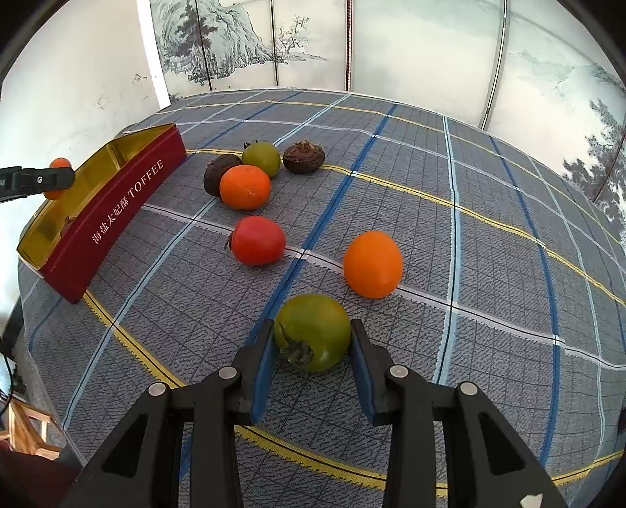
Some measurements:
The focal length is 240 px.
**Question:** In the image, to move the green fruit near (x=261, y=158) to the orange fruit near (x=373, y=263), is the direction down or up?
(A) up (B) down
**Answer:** (B) down

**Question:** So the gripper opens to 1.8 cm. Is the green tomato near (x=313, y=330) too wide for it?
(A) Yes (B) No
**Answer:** (A) Yes

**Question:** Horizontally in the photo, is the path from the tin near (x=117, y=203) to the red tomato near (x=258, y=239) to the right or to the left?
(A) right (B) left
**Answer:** (A) right

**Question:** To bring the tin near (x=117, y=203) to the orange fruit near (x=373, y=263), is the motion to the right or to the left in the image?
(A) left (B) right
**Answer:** (B) right

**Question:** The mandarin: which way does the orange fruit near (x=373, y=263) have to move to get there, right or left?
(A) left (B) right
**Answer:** (A) left

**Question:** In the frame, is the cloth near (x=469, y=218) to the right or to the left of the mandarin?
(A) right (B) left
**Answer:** (A) right

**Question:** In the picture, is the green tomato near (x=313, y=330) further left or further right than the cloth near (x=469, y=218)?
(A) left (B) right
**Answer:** (A) left

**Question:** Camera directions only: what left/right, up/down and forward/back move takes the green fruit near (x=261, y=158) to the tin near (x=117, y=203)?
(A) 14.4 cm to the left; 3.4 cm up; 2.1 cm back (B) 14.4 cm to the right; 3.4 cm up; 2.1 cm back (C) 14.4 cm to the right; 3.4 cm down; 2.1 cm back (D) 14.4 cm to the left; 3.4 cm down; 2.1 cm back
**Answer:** (D) 14.4 cm to the left; 3.4 cm down; 2.1 cm back

